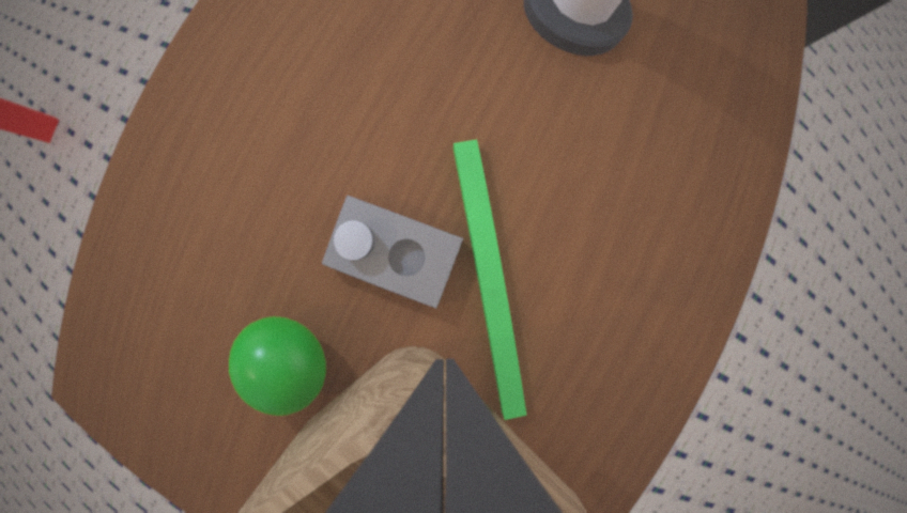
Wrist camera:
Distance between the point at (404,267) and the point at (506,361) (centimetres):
10
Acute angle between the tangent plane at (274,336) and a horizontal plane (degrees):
53
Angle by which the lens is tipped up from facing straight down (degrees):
2
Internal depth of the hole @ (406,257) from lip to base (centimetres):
1
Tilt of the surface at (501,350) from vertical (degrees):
90
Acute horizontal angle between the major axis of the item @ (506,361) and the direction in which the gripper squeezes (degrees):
80
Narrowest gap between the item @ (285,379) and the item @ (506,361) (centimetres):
11
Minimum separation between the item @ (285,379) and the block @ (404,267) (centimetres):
4
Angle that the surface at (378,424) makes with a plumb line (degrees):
0
